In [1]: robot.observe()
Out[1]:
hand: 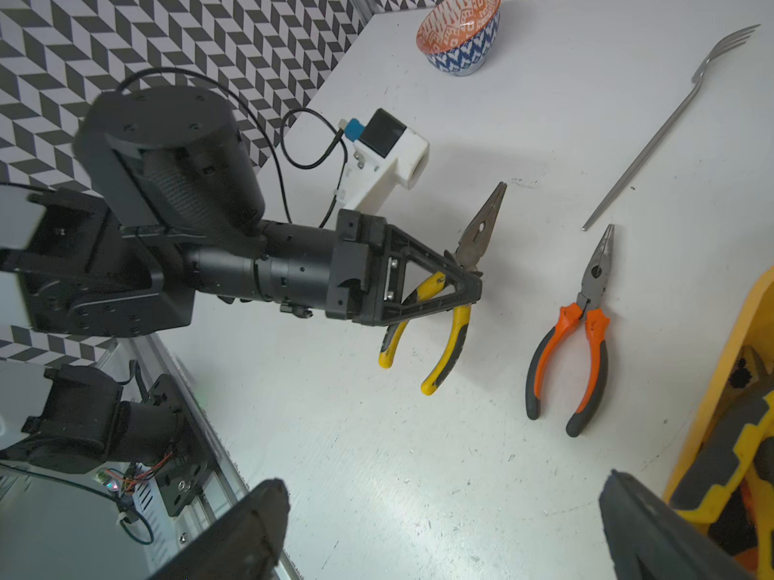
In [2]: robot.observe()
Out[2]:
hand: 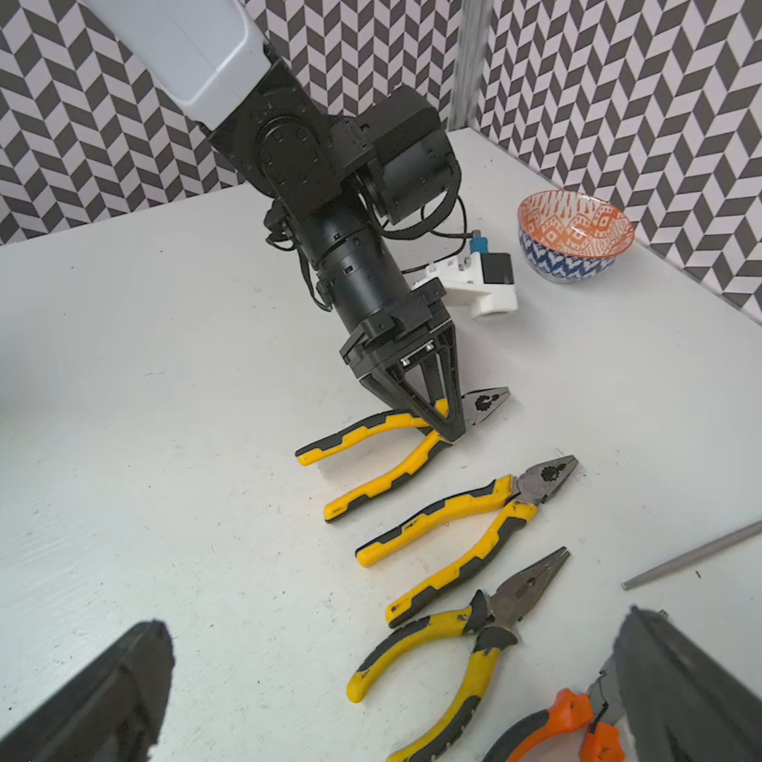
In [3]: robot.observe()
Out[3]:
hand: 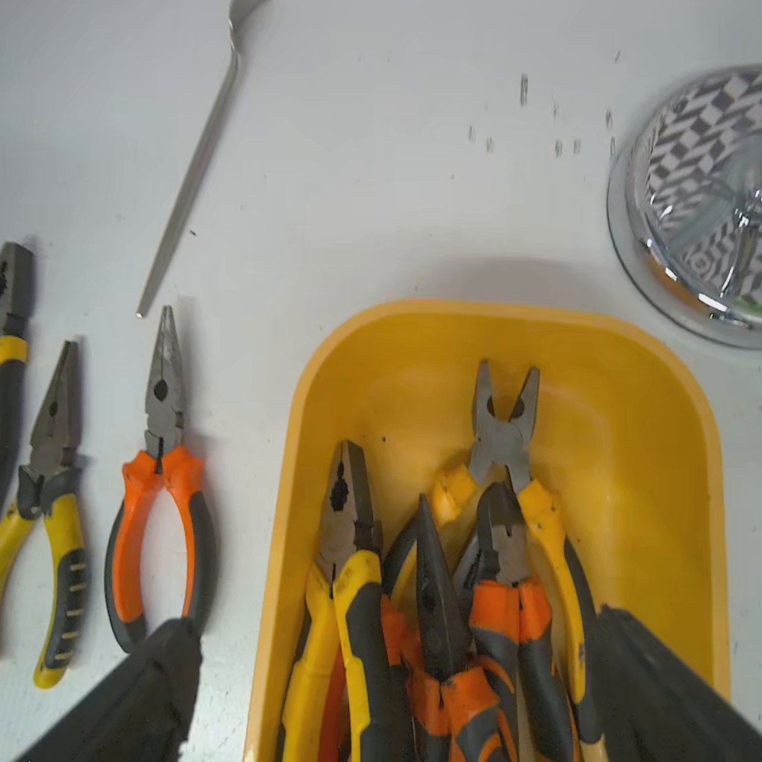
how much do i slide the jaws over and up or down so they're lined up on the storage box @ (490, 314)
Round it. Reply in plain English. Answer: Aligning the claw with the storage box @ (490, 314) in the end effector's frame takes 5 centimeters to the right and 2 centimeters up.
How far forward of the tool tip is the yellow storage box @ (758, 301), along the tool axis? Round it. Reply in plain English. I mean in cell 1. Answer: Depth-wise, along the approach, the yellow storage box @ (758, 301) lies in front of the fingers by 10 centimeters.
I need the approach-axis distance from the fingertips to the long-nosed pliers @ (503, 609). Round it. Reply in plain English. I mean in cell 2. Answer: Moving straight along its axis, the tool tip reaches the level of the long-nosed pliers @ (503, 609) after 13 centimeters.
